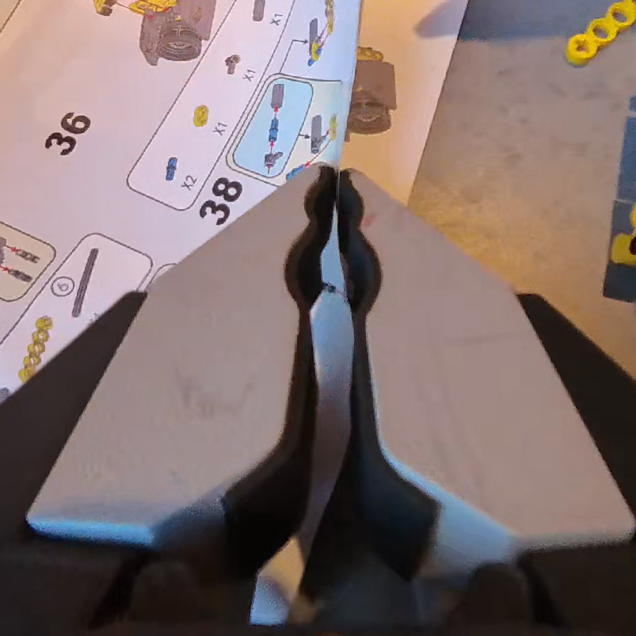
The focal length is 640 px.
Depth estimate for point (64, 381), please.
roughly 3.3 inches
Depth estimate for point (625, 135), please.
roughly 6.4 inches
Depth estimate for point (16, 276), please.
roughly 5.8 inches
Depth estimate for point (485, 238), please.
roughly 6.3 inches
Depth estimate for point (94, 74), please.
roughly 6.5 inches
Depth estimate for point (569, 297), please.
roughly 6.2 inches
